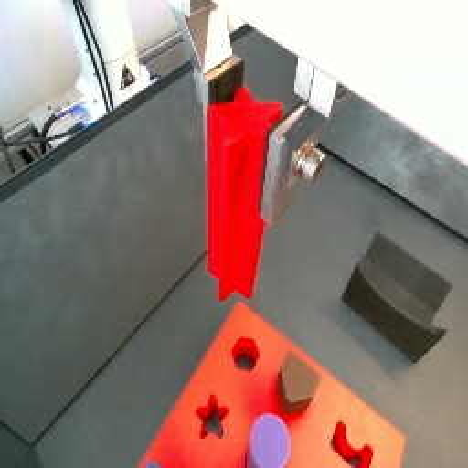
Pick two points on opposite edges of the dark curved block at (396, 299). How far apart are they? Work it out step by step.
Real size: about 11.1 cm
Edge pixels: (374, 325), (425, 267)
Apparent size = sqrt((425 - 374)^2 + (325 - 267)^2) = 77 px
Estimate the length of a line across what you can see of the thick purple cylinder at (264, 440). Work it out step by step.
Real size: about 3.1 cm
Edge pixels: (251, 440), (289, 440)
Apparent size = 289 - 251 = 38 px
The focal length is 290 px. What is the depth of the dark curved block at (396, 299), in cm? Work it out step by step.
Depth = focal length * real size / apparent size = 290 * 11.1 / 77 = 41.8 cm
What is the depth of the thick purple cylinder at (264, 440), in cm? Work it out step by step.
Depth = focal length * real size / apparent size = 290 * 3.1 / 38 = 23.7 cm
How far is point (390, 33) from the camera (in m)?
0.062
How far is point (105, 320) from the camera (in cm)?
41.1
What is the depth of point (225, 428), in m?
0.326
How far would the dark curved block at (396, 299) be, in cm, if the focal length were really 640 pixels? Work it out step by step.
Depth = focal length * real size / apparent size = 640 * 11.1 / 77 = 92.3 cm
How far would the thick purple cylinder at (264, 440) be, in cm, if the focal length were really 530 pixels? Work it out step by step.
Depth = focal length * real size / apparent size = 530 * 3.1 / 38 = 43.2 cm
